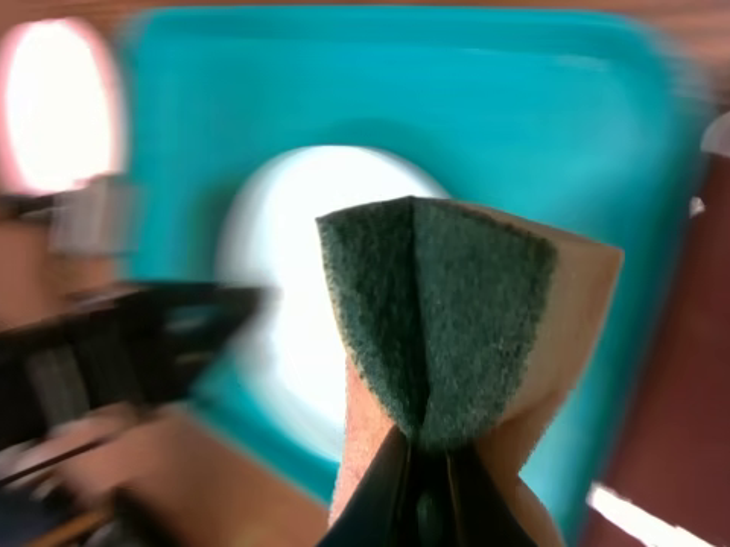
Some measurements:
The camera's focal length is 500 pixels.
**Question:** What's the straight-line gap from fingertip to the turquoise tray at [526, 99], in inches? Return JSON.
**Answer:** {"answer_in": 7.3}

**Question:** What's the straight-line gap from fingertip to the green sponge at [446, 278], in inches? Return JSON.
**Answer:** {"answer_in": 1.4}

